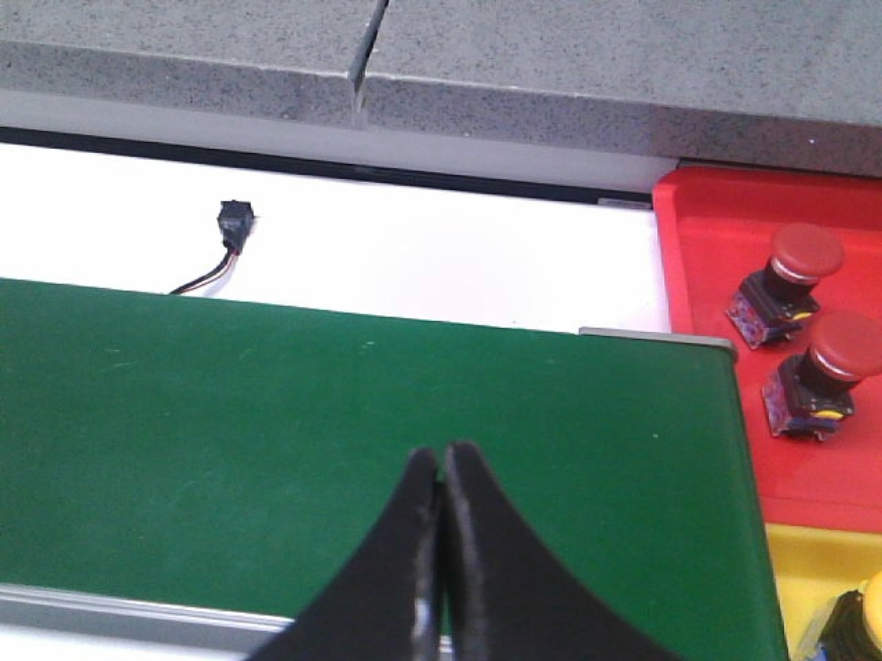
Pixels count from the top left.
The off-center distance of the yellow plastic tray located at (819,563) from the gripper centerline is 0.180 meters right.
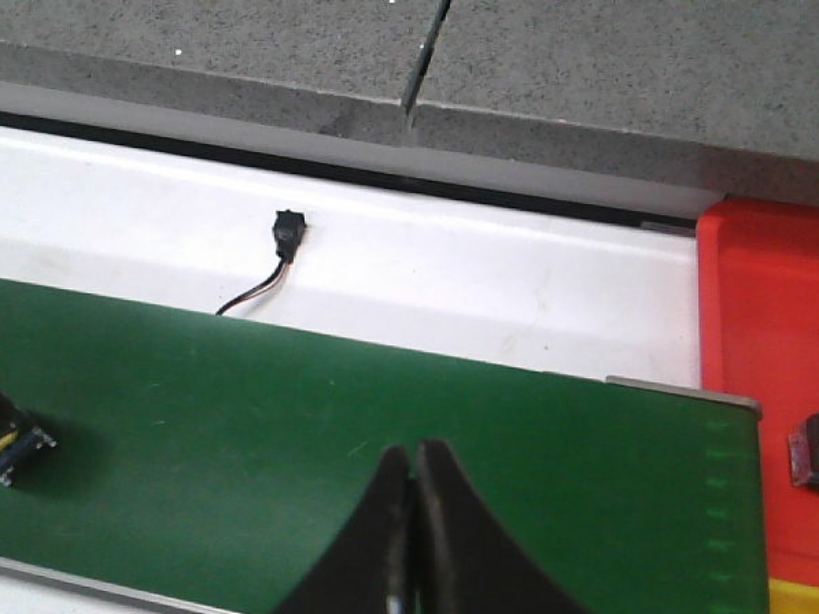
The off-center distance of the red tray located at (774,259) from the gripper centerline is 0.251 meters right.
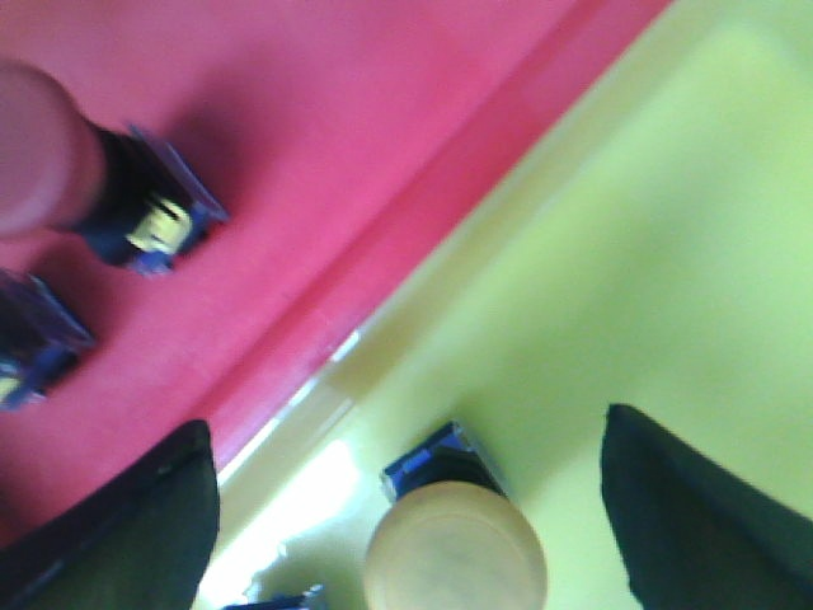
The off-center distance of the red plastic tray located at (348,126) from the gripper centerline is 0.022 meters left.
